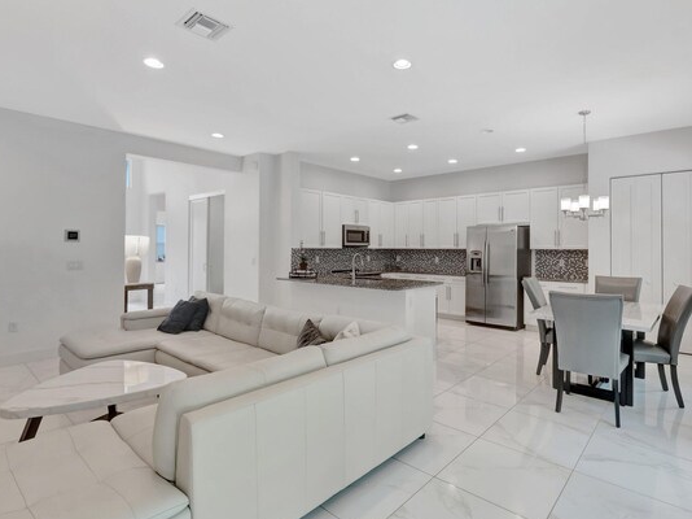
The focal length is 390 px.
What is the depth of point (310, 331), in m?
2.883
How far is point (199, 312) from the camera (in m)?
4.059
